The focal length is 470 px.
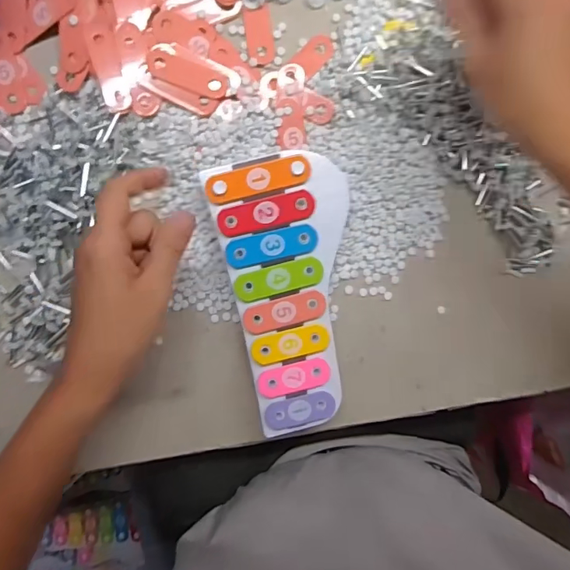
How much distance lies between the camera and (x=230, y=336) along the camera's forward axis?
422 millimetres

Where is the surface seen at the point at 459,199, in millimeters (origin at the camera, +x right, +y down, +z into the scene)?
(157, -76, 422)

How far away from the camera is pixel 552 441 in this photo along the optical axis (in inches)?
33.24

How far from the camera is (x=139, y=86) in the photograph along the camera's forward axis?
39.4 cm

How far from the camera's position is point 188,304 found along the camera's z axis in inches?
16.47

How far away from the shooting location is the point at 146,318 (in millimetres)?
306

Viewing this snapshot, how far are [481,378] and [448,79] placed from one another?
26.7 centimetres

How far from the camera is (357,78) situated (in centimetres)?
40.9

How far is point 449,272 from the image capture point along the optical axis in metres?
0.425

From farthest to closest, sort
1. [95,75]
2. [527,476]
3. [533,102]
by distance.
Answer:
[527,476]
[95,75]
[533,102]

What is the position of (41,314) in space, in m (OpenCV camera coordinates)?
(-0.212, 0.025, 0.410)

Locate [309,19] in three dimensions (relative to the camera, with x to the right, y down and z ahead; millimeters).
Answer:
(21, -232, 413)

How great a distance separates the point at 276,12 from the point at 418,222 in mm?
221

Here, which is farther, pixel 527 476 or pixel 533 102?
pixel 527 476

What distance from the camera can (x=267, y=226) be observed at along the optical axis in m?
0.385

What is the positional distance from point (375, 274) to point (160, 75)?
0.250 m

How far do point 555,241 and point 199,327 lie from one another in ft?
1.073

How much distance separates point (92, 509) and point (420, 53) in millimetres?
904

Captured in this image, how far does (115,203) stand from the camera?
309 millimetres

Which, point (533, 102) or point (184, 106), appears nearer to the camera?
point (533, 102)

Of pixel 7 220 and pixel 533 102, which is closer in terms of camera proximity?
pixel 533 102

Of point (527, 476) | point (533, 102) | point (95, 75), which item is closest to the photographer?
point (533, 102)

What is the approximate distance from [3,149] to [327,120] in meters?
0.279
